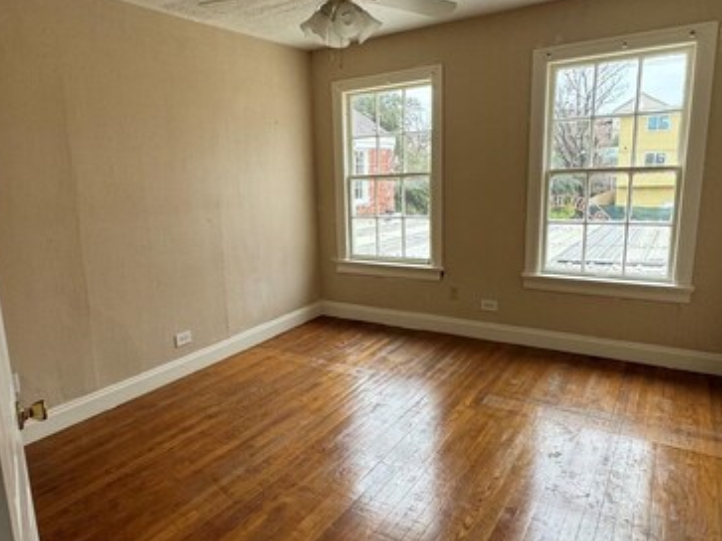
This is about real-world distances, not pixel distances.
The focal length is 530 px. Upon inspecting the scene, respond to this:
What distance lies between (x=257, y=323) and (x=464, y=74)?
2586mm

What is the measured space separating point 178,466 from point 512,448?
1675 mm

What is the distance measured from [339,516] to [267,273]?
8.74 feet

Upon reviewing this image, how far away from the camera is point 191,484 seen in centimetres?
243

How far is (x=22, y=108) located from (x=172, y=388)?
1920 mm

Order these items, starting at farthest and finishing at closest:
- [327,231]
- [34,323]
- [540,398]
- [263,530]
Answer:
[327,231]
[540,398]
[34,323]
[263,530]

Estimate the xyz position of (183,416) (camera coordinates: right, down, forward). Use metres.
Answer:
(-1.07, 0.88, 3.12)

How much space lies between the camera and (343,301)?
17.0 ft

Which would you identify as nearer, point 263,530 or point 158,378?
point 263,530

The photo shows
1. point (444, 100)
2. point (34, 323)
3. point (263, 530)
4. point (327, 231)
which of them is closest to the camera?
point (263, 530)

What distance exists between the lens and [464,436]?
2.86 meters

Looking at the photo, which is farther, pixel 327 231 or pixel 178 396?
pixel 327 231

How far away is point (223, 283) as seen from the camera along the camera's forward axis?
409 cm

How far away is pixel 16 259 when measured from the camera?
8.91 ft

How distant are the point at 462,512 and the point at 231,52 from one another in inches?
137

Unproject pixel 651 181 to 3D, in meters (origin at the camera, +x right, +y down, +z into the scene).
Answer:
(1.90, -0.58, 3.68)

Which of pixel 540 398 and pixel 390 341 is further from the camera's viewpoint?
pixel 390 341

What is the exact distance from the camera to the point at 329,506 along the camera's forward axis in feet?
7.45

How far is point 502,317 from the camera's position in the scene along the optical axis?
437 cm

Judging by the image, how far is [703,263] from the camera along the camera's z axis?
359 cm

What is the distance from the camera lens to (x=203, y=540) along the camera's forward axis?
2.06 meters

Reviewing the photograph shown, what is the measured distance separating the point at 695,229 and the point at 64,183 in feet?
12.7

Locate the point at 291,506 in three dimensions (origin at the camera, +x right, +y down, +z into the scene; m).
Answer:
(-0.31, 1.01, 2.27)
